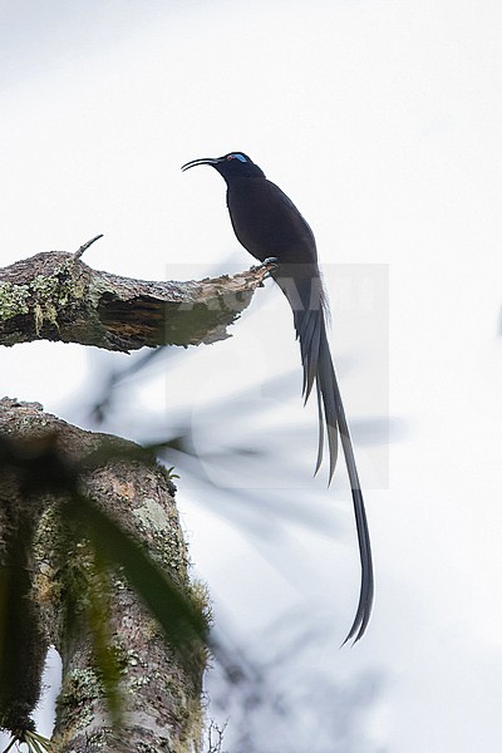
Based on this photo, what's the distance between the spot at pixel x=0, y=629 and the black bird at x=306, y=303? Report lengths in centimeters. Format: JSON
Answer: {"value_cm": 127.3}
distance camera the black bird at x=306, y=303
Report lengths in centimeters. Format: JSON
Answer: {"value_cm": 223.4}
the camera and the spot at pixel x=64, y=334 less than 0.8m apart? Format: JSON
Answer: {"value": false}
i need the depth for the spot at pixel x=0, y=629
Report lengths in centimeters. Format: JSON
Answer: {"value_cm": 103.7}
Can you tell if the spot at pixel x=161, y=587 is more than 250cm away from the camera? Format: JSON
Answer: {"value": false}
